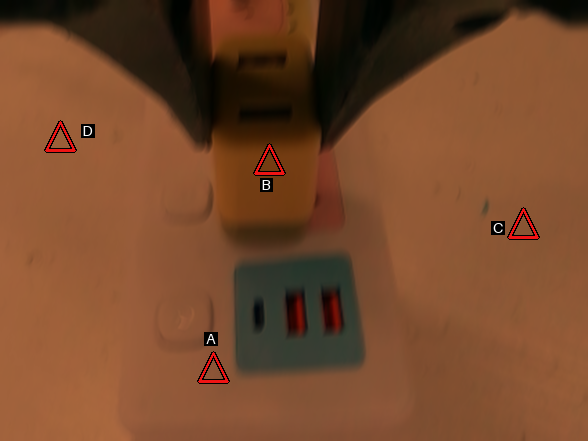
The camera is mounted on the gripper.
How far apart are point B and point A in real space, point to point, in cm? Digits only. 5
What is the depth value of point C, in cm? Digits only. 20
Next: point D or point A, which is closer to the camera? point A
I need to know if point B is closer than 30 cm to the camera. Yes.
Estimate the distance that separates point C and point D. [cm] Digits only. 20
